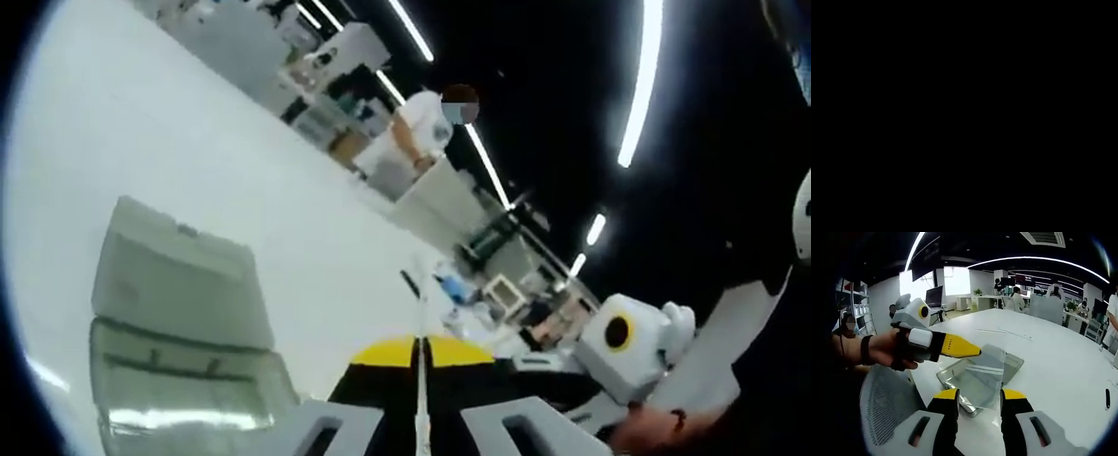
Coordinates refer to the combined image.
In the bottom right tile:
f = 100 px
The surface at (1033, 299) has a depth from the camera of 94.5 cm.
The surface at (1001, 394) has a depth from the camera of 10.1 cm.
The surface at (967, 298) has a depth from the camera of 430.8 cm.
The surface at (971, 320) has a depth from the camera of 83.8 cm.
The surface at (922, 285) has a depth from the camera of 302.7 cm.
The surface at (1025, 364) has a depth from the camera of 34.5 cm.
